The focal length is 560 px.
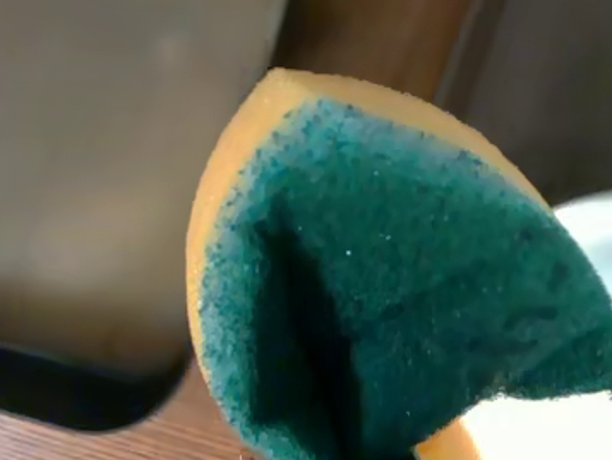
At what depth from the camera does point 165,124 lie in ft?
0.63

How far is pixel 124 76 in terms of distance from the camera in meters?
0.19

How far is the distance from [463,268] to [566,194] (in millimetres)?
140

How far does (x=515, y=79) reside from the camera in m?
0.19

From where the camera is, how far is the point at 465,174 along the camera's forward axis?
0.07m

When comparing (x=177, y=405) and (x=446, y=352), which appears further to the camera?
(x=177, y=405)

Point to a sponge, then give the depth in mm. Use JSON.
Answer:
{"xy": [384, 308], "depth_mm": 69}

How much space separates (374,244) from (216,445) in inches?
5.66

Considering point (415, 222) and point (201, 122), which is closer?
point (415, 222)

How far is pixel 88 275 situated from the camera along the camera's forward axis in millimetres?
190

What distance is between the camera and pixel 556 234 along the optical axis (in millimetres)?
68

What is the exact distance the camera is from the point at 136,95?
0.19 m

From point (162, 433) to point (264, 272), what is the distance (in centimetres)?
14.3

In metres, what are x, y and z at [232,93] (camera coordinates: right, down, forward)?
(-0.025, -0.046, 0.192)

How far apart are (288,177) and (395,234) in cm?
1.4

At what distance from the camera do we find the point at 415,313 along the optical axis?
2.72 inches

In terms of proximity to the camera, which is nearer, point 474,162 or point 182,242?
point 474,162

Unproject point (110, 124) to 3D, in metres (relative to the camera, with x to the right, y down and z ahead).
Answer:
(-0.065, -0.035, 0.193)
